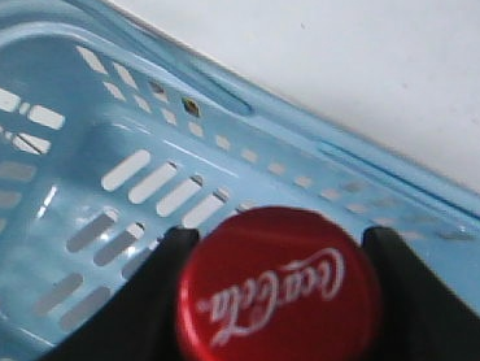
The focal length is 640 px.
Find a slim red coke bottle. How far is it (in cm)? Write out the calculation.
Location: (278, 303)
Opposite edges: (177, 326), (378, 326)
Span in pixels = 378 − 177 = 201 px
Physical span ≈ 2.6 cm
Distance = focal length × physical span / span in pixels = 640 × 2.6 / 201 = 8.3 cm
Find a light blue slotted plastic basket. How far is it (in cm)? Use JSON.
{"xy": [53, 134], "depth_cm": 38.3}
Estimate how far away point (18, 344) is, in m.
0.371
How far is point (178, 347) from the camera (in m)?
0.084
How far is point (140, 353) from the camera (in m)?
0.076
